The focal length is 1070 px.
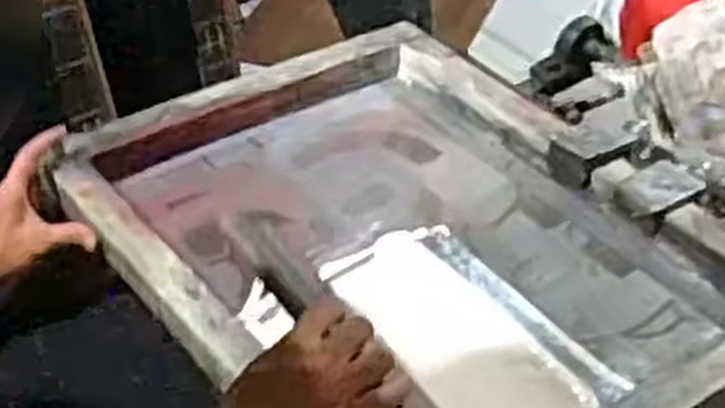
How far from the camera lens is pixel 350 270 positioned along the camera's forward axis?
3.239ft

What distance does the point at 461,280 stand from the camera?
0.994m

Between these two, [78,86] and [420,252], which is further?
[78,86]

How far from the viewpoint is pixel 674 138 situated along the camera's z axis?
122.0 cm

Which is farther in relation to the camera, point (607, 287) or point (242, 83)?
point (242, 83)

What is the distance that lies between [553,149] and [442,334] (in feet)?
0.848

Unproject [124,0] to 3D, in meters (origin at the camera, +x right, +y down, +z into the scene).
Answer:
(-0.489, -0.417, 2.197)

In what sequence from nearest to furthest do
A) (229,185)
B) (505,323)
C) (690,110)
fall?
(505,323) < (229,185) < (690,110)

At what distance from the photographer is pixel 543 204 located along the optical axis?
110.0 centimetres

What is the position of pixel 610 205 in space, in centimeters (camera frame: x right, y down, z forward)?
(24.2, 0.2, 107.3)

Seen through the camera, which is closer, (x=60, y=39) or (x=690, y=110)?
(x=690, y=110)

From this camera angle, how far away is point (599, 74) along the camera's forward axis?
50.27 inches

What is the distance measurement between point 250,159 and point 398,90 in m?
0.205

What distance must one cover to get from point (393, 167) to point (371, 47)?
17.0 cm

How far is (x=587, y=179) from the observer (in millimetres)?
1103

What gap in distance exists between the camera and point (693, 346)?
0.907 metres

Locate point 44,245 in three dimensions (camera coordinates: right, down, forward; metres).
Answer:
(-0.296, 0.038, 0.977)

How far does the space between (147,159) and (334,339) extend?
0.435m

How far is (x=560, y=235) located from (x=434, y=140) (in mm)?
186

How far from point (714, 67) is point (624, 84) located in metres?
0.095

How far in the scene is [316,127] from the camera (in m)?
1.161

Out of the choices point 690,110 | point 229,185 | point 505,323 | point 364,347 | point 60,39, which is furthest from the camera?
point 60,39

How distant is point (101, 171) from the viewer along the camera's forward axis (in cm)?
106.5
